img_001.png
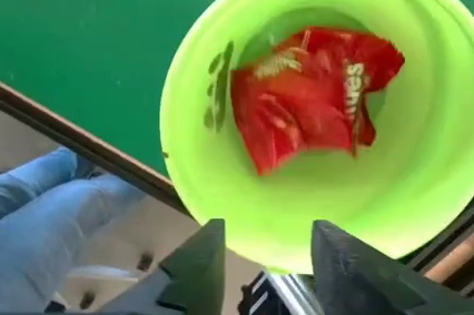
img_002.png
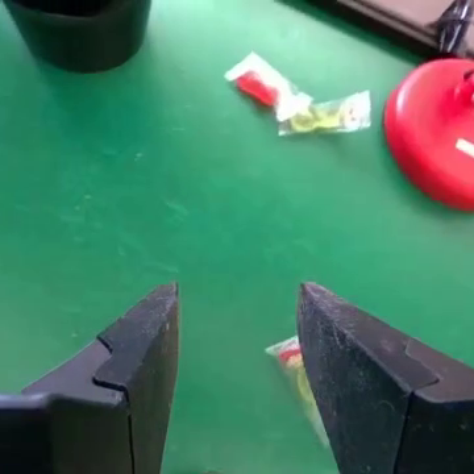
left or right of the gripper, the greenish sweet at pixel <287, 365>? The greenish sweet at pixel <287, 365> is positioned to the gripper's right.
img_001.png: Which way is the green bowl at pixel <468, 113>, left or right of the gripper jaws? Measured against the claw, the green bowl at pixel <468, 113> lies right.
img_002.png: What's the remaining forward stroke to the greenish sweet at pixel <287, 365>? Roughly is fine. The approach-axis offset between the TCP and the greenish sweet at pixel <287, 365> is 162 millimeters.
